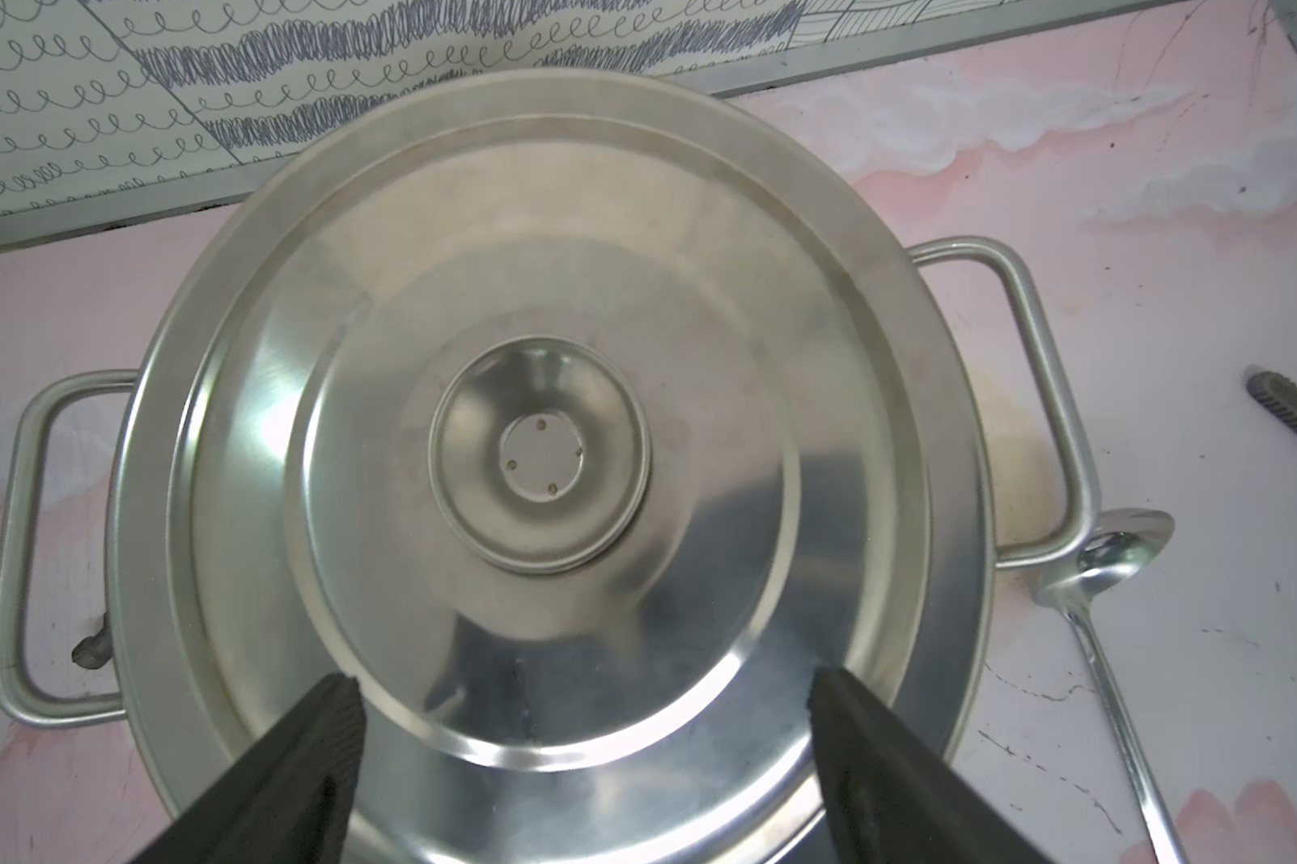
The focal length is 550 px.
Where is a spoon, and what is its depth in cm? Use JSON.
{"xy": [1132, 532], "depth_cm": 28.3}
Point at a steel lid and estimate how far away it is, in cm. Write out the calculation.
Location: (555, 451)
Endpoints: (116, 479), (984, 479)
Size in pixels = 984 − 116 = 868 px
Real size ≈ 26.4 cm
Distance from the camera = focal length × real size / size in pixels = 550 × 26.4 / 868 = 16.7 cm
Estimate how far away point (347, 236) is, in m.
0.178
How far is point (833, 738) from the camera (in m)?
0.088
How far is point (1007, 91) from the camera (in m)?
0.380
